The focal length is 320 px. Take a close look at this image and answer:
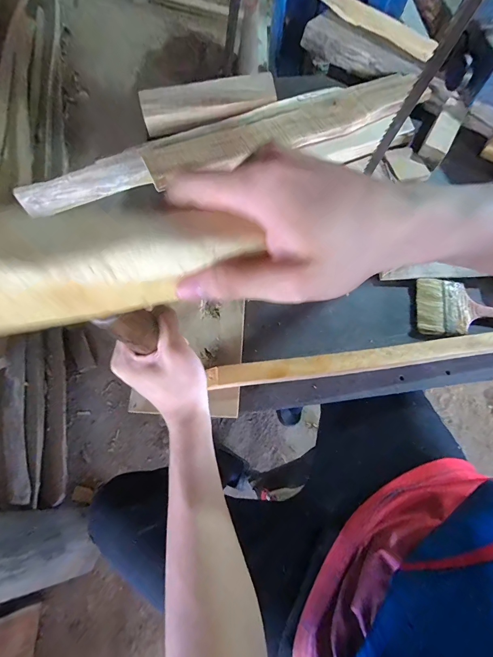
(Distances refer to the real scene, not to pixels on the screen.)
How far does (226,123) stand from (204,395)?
469 millimetres

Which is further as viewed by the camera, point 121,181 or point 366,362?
point 121,181

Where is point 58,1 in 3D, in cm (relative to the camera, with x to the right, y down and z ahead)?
(-98.3, -170.8, 166.8)

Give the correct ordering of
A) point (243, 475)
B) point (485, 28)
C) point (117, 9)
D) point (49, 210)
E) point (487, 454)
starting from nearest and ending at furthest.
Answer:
point (485, 28), point (49, 210), point (243, 475), point (487, 454), point (117, 9)

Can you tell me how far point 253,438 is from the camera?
110.6 cm

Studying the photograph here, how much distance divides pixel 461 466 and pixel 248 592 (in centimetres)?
31.9

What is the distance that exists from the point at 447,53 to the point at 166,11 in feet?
7.308

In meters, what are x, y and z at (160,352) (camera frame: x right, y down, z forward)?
(-0.075, 0.021, 0.280)

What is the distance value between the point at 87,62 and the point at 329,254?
7.317 feet

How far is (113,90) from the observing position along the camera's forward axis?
169.8 cm

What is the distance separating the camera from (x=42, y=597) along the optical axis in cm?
94.1

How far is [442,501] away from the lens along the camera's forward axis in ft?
1.279

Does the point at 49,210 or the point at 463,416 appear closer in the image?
the point at 49,210

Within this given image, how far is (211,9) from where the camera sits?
1798 millimetres

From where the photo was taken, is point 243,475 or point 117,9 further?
point 117,9

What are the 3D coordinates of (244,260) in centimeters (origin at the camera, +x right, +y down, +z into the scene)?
(-0.1, -3.7, 17.6)

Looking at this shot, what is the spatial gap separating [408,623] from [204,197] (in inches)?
15.39

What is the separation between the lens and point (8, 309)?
154 millimetres

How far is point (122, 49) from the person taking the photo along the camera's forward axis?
5.667 ft

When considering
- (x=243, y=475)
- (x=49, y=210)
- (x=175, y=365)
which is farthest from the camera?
(x=243, y=475)

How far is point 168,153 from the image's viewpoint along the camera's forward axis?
0.503 m

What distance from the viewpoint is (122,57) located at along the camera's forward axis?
1719 mm

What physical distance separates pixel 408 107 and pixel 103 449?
1.187 meters
